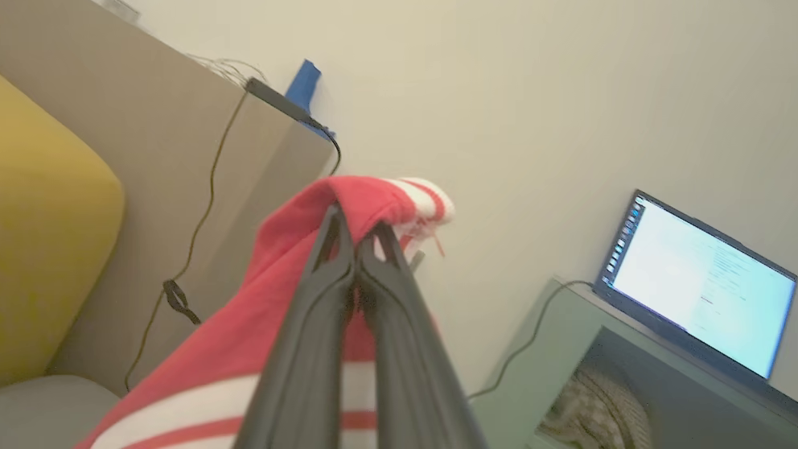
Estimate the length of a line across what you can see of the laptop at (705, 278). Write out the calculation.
True size ≈ 22.9 cm
Endpoints: (671, 340), (729, 236)
Apparent size = √((729 - 671)² + (340 - 236)²) = 119 px
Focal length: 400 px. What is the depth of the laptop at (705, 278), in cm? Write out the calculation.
Distance = focal length × true size / apparent size = 400 × 22.9 / 119 = 77.0 cm
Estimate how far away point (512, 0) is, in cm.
88.6
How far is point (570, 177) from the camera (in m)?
0.82
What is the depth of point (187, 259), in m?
0.67
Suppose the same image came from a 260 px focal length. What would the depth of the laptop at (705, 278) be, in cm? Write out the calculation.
Distance = focal length × true size / apparent size = 260 × 22.9 / 119 = 50.0 cm
